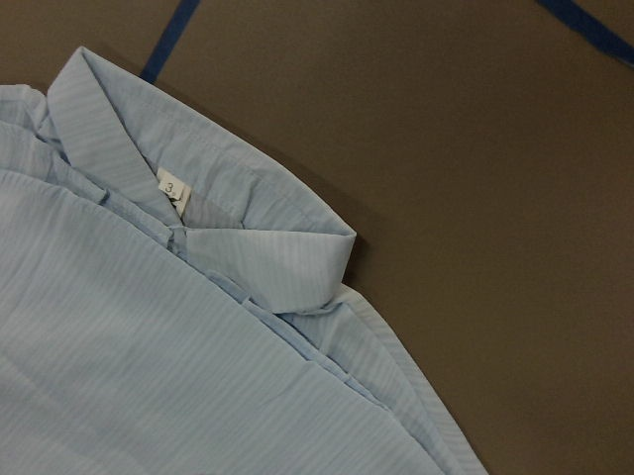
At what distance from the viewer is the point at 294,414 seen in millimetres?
295

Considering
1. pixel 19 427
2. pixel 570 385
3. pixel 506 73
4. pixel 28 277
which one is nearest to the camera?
pixel 506 73

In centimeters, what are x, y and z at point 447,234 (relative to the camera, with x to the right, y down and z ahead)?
(7.2, -0.1, 25.5)

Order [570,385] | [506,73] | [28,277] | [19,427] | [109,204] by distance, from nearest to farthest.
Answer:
[506,73]
[570,385]
[109,204]
[28,277]
[19,427]

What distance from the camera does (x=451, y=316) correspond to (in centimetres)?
26.3

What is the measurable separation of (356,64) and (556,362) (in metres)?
0.20

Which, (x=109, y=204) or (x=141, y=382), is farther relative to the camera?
(x=141, y=382)

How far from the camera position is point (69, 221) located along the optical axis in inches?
11.75

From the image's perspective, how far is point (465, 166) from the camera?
246mm

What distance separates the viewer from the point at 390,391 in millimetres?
278

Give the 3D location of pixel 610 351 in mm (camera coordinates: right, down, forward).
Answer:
(159, 63, 248)

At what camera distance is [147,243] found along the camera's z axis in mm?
294

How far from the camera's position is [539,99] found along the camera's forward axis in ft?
0.76

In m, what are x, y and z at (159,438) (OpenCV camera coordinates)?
(-0.112, 0.144, 0.324)

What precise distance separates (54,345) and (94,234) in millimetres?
96

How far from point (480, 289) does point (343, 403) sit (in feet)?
0.36

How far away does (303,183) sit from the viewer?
0.873ft

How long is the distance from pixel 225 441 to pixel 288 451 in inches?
1.76

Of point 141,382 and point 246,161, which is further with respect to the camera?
point 141,382

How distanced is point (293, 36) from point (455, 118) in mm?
99

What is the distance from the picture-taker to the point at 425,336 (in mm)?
268

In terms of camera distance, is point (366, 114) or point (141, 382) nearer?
point (366, 114)

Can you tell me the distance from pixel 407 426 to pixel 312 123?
7.49 inches
